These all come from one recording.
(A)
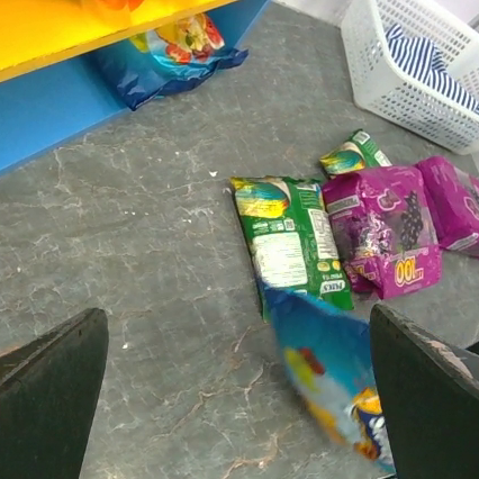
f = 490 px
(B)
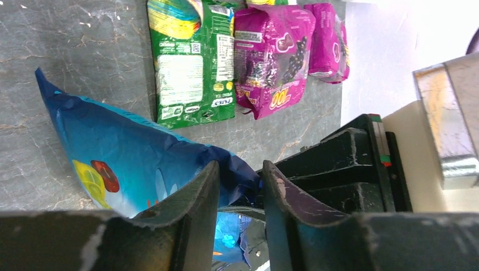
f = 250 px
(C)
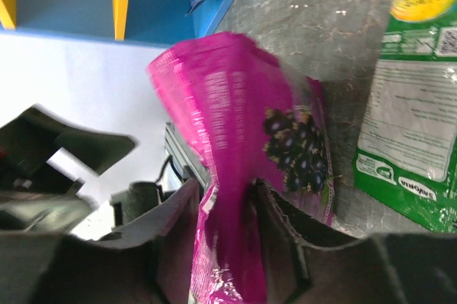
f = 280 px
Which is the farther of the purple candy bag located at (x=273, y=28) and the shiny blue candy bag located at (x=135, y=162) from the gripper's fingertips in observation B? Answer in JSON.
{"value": "purple candy bag"}
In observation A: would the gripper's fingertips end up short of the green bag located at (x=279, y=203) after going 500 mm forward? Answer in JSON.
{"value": false}
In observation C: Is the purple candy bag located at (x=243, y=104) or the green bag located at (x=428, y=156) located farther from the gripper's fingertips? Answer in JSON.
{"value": "green bag"}
